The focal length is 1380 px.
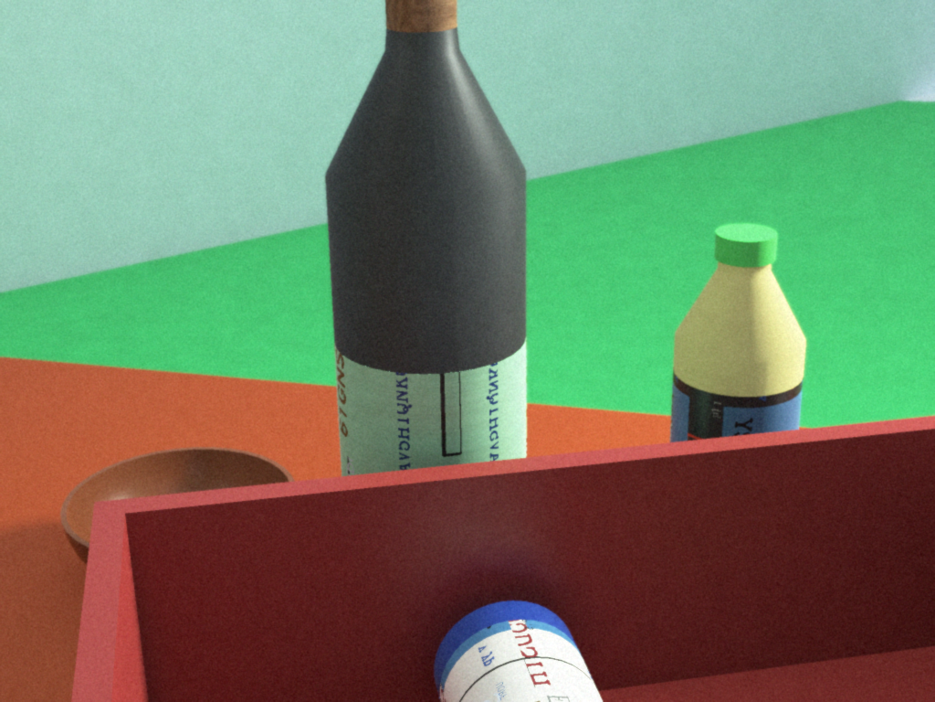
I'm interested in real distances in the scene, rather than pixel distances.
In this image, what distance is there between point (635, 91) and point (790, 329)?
135.91 inches

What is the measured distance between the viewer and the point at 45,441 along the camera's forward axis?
0.894 metres

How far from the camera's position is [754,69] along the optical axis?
4301 mm

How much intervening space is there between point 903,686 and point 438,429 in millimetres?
246

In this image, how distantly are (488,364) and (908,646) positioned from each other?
0.820 ft

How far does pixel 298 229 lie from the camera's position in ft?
11.451

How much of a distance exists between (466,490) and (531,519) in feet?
0.110

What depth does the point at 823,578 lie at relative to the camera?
25.00 inches

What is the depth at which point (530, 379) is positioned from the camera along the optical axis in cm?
259.0

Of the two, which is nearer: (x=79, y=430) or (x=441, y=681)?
(x=441, y=681)

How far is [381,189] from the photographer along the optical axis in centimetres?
56.8

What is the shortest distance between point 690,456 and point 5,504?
432mm

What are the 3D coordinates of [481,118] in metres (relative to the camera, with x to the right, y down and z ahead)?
(0.006, -0.097, 0.579)

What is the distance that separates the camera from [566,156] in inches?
155.61

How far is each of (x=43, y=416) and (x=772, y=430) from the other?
50.1cm

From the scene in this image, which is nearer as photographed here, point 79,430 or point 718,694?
point 718,694

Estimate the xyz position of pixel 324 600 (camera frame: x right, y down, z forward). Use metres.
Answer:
(-0.061, 0.106, 0.589)

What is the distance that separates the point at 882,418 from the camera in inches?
94.90

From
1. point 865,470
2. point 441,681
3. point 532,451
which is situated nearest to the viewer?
point 441,681

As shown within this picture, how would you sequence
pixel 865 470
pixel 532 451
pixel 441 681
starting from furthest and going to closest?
pixel 532 451, pixel 865 470, pixel 441 681

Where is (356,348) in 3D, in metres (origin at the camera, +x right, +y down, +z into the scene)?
(-0.048, -0.001, 0.603)

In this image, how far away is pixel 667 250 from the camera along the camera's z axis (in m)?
3.287

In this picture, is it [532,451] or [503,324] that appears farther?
[532,451]
